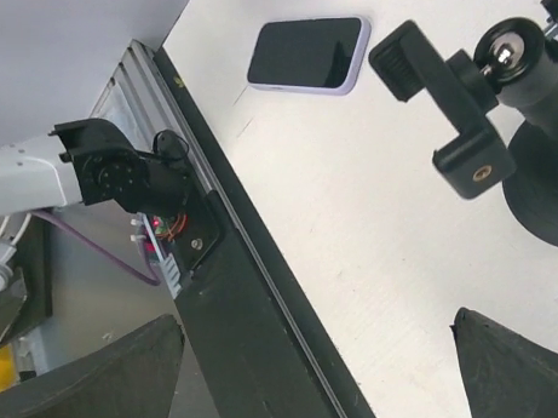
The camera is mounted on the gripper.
Please say distance from gripper finger tip until the phone. Report lengths in inches. Answer: 15.6
